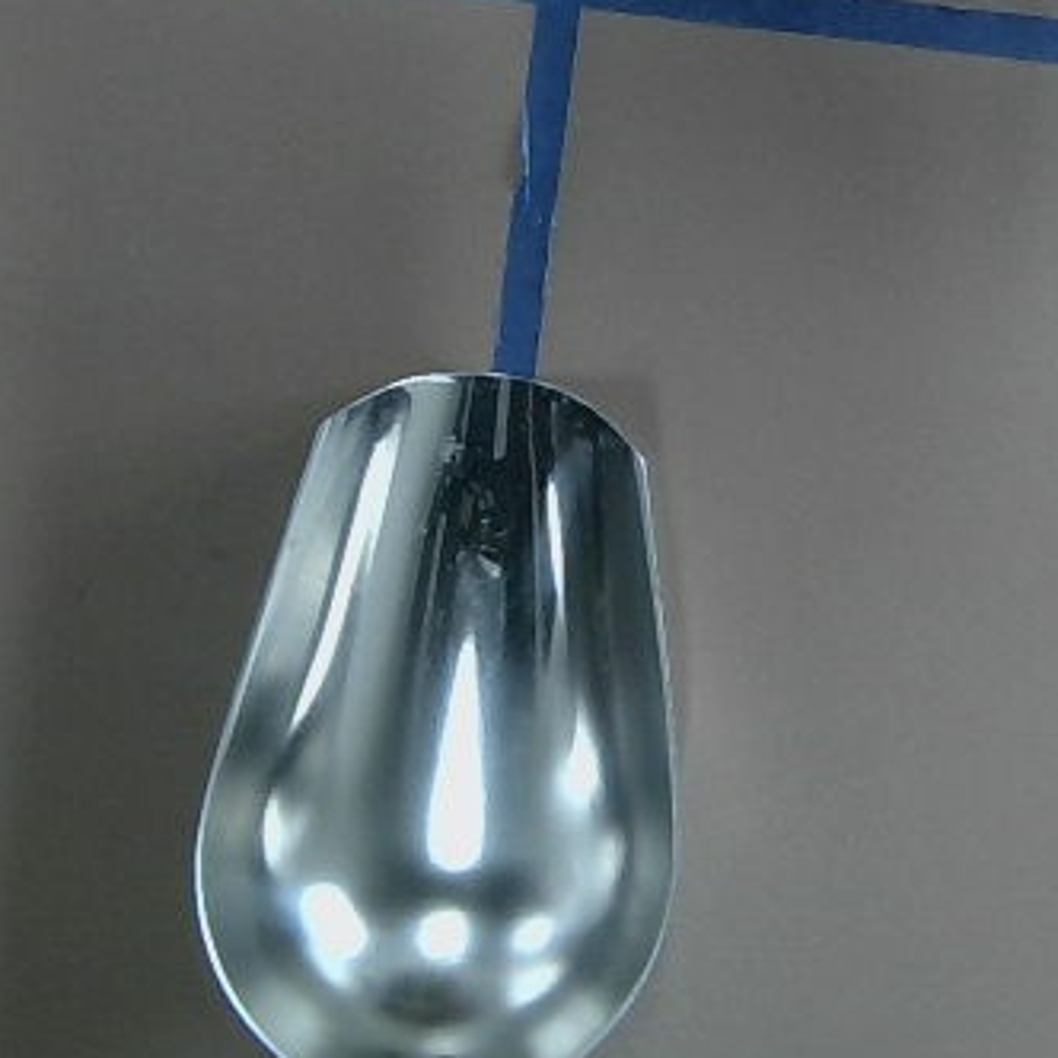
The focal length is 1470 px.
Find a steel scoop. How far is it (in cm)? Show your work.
Location: (438, 807)
Edges: (218, 756), (670, 756)
Size in pixels = 670 - 218 = 452 px
True size: about 9.6 cm
Distance from the camera = focal length * true size / size in pixels = 1470 * 9.6 / 452 = 31.2 cm
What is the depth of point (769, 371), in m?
0.33
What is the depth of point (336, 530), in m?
0.32
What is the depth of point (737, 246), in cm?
33.2
